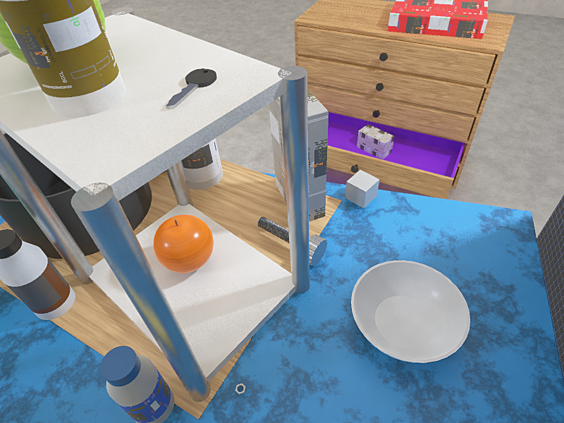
Q1. Report the depth value at the key at x=193, y=84.
Options: 11.3 inches | 24.5 inches
A1. 11.3 inches

Q2. Not the pixel distance, the real one: how far is the spot at pixel x=435, y=304 from the key at x=193, y=84?
Options: 7.6 inches | 4.1 inches | 14.1 inches
A2. 14.1 inches

Q3. i need the depth for the bolt at x=282, y=233
Options: 31.6 inches | 13.8 inches | 20.9 inches | 47.8 inches
A3. 20.9 inches

Q4. Report the depth value at the spot at pixel x=255, y=65.
Options: 39.9 inches | 18.0 inches | 12.1 inches | 26.8 inches
A4. 12.1 inches

